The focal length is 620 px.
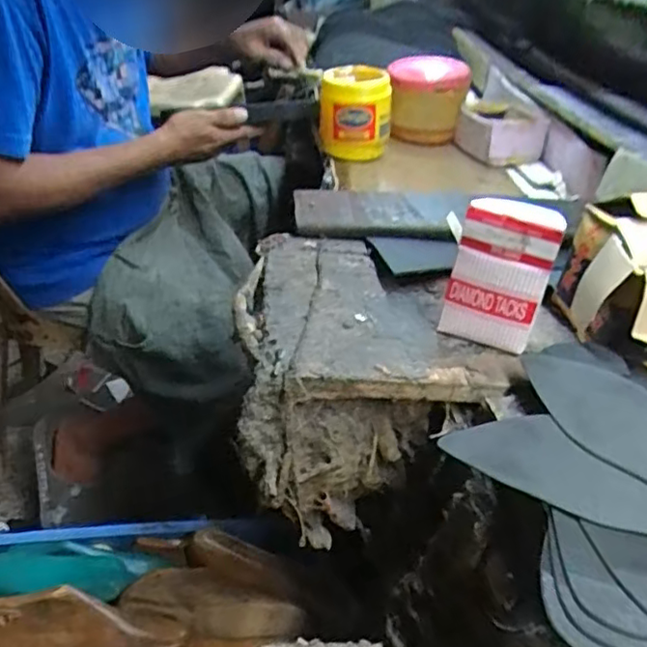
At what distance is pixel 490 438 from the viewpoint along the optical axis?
0.42m

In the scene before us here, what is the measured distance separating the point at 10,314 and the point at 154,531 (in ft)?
1.44

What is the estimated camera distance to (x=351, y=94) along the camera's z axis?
77.1 centimetres

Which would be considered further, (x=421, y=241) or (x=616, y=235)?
(x=421, y=241)

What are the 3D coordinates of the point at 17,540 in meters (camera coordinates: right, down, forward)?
(-0.408, 0.289, 0.832)

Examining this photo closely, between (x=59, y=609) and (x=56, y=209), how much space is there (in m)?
0.47

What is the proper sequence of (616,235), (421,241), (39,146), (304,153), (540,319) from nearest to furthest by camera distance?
(616,235) < (540,319) < (421,241) < (39,146) < (304,153)

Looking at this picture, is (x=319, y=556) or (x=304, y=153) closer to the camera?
(x=319, y=556)

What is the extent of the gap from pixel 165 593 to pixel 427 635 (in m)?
0.38

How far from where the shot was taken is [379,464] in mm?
550

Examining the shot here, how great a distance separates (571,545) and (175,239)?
81.3 centimetres

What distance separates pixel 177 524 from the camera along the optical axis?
0.87m

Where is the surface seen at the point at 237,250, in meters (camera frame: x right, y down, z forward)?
(-0.148, -0.125, 1.068)

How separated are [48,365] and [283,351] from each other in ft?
3.86

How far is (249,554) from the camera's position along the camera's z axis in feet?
2.64

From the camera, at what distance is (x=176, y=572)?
0.78m

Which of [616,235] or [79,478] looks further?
[79,478]

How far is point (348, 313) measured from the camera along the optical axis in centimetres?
54.9

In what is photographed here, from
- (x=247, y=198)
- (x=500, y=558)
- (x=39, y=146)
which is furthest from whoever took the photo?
(x=247, y=198)

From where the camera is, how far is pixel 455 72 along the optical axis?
86.2 centimetres

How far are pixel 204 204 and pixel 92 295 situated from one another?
26.5 centimetres

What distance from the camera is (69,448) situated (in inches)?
44.16

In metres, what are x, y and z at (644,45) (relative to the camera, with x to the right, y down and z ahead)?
(0.591, -0.511, 1.147)
